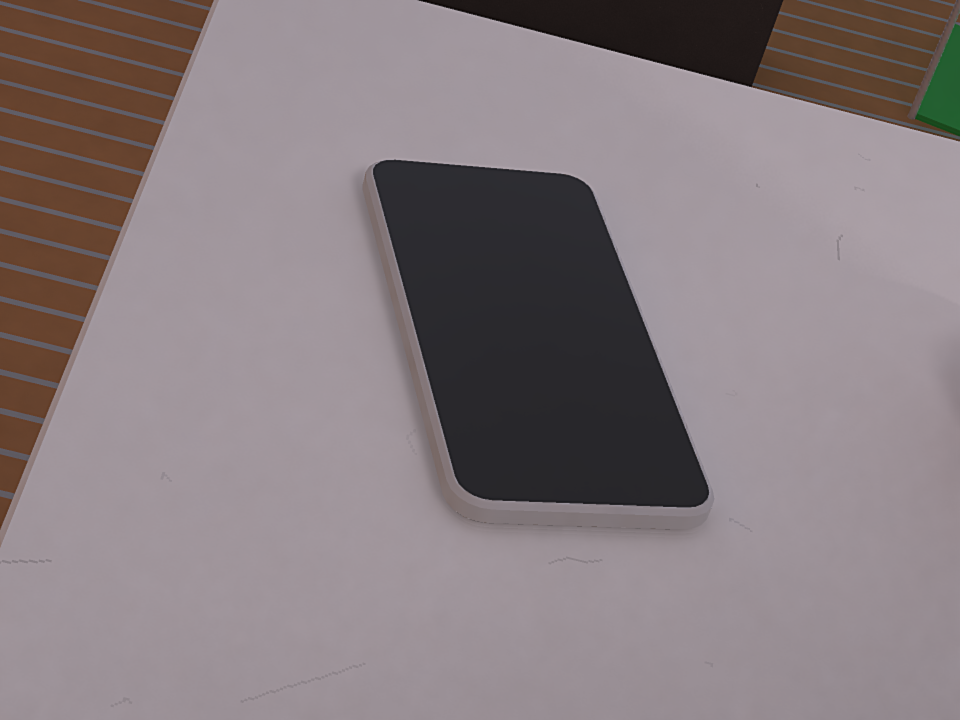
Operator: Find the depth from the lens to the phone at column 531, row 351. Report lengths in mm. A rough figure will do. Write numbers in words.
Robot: six hundred forty-nine millimetres
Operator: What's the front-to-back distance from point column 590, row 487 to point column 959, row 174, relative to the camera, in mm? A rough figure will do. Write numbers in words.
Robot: one hundred ninety-seven millimetres
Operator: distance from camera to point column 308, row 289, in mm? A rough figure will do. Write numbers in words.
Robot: six hundred sixty-one millimetres
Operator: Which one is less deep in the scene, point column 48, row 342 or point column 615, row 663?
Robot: point column 615, row 663
